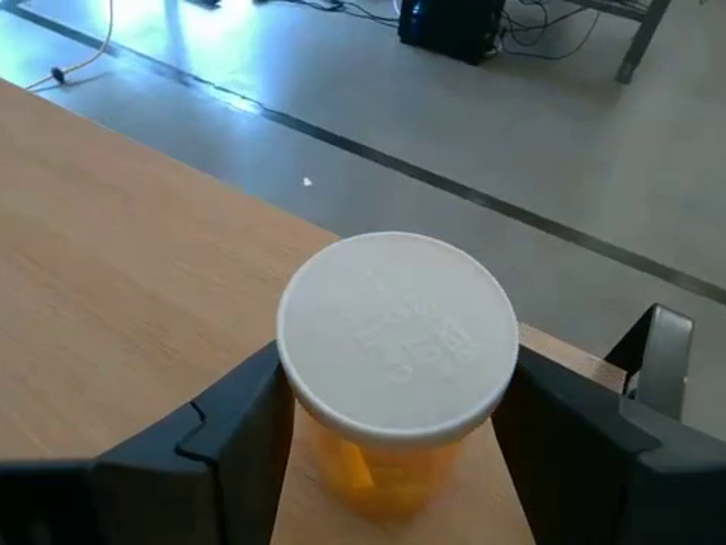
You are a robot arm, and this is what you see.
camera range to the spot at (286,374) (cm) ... 9
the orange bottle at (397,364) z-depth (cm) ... 9
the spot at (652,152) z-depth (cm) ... 187
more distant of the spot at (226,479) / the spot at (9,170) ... spot at (9,170)
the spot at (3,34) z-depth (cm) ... 205
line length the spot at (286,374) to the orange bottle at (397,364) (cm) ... 2
